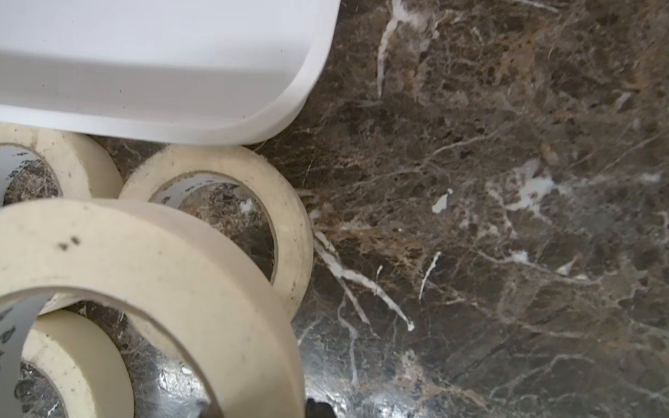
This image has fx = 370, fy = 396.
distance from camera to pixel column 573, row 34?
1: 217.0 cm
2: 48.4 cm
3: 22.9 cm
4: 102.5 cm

3: 22.9 cm

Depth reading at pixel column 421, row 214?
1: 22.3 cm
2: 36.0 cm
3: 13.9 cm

1: 22.3 cm

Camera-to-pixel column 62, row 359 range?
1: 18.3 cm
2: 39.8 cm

1: 18.3 cm

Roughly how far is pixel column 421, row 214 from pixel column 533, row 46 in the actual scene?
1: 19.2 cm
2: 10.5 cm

2: 10.5 cm

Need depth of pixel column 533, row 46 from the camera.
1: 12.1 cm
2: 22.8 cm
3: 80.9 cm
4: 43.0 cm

2: 22.8 cm

